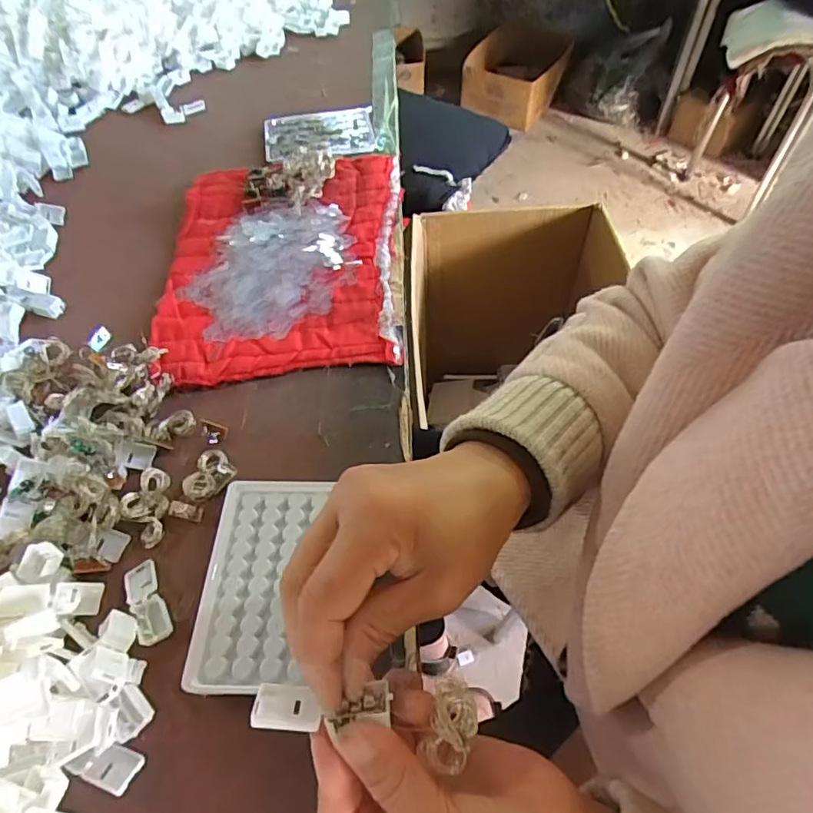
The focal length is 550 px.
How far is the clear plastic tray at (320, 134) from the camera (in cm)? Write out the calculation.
Endpoints: (264, 143), (373, 129)
True span ≈ 13.5 cm
Apparent span = √((373 - 264)² + (143 - 129)²) = 110 px
Distance from the camera = focal length × true span / apparent span = 550 × 13.5 / 110 = 67.5 cm
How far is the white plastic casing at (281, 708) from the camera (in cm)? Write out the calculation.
Endpoints: (250, 716), (321, 716)
True span ≈ 2.9 cm
Apparent span = 321 - 250 = 71 px
Distance from the camera = focal length × true span / apparent span = 550 × 2.9 / 71 = 22.5 cm
